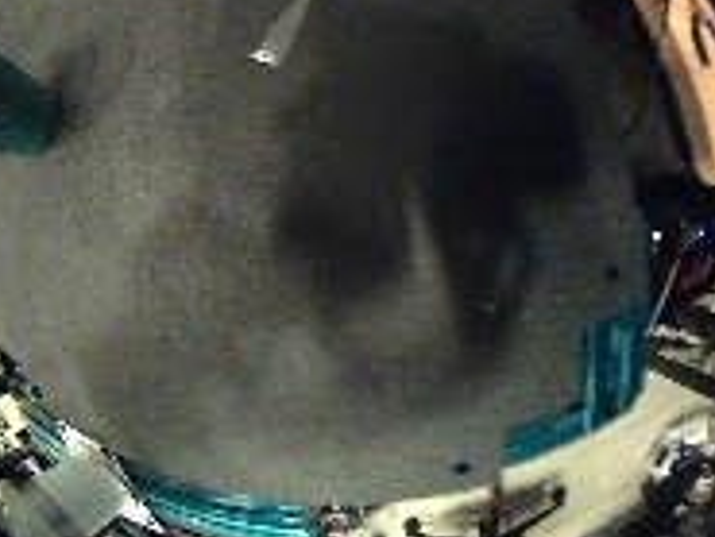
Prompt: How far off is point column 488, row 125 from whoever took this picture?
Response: Roughly 13.0 centimeters.

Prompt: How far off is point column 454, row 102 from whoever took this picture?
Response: Roughly 12.9 centimeters.

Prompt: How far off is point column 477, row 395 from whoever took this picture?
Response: Roughly 15.1 centimeters.

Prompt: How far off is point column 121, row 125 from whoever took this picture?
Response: Roughly 14.5 centimeters.

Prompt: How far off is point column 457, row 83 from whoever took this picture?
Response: Roughly 12.7 centimeters.

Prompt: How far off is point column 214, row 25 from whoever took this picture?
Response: Roughly 13.1 centimeters.

